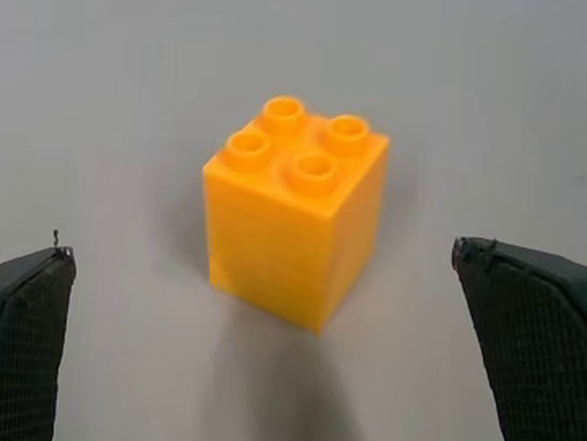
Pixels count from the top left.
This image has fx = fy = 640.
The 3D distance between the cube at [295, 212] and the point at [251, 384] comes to 0.040 m.
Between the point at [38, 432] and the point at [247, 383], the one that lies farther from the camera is the point at [247, 383].
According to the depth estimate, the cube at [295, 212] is 0.140 m from the camera.
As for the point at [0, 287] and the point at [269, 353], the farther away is the point at [269, 353].
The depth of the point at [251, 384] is 0.145 m.
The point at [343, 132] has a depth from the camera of 0.157 m.
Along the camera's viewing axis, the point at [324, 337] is 0.156 m out.
